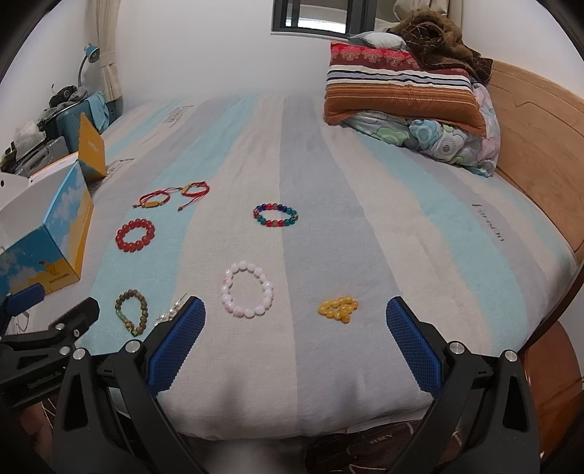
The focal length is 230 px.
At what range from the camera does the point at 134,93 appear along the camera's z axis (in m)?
0.888

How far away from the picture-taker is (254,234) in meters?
0.326

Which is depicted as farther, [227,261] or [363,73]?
[363,73]

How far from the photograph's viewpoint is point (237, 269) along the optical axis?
0.907ft

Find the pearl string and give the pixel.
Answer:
(168, 312)

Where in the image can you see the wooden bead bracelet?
(131, 312)

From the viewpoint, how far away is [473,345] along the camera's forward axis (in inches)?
8.15

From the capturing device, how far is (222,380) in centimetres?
18.1

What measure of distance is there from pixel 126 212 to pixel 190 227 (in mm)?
164

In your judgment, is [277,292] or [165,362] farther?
[277,292]

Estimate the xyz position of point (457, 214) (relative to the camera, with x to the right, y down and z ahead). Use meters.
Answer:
(0.366, -0.053, 0.422)

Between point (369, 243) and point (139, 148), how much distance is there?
79.7 cm

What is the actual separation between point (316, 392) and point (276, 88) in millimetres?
1309

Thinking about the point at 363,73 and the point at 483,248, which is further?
the point at 363,73

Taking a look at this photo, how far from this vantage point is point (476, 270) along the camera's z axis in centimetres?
30.2

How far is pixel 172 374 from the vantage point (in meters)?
0.065

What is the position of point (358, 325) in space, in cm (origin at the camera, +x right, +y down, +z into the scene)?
(7.0, 10.1, 23.8)

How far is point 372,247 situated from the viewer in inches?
12.96

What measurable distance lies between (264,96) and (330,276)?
111.9cm
